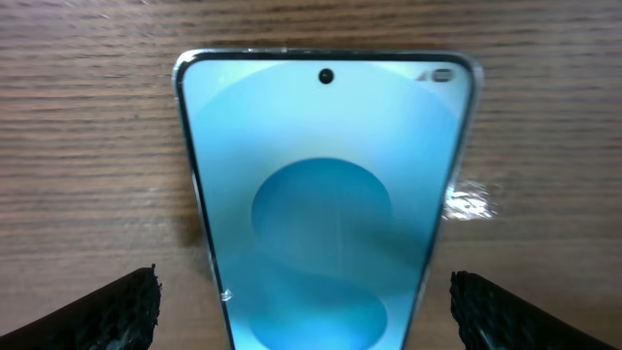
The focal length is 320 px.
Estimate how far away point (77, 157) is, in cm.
9.1
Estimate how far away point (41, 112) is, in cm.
8.4
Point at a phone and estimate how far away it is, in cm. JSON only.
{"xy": [325, 129], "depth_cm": 8.0}
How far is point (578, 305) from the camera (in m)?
0.129
